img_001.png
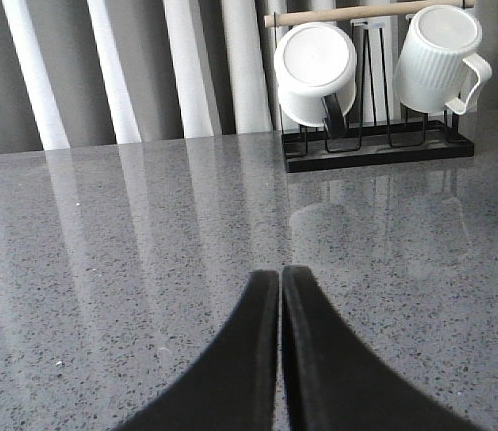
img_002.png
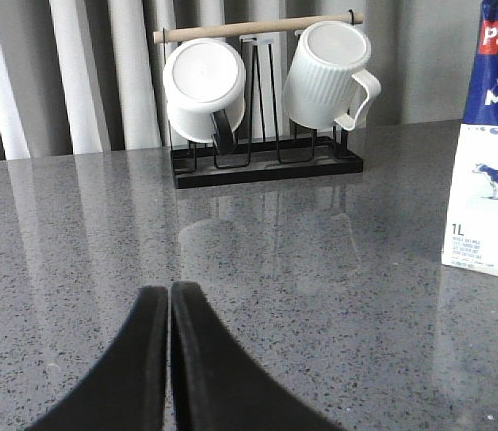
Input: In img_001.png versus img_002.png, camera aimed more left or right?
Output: left
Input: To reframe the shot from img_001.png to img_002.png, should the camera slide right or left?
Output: right
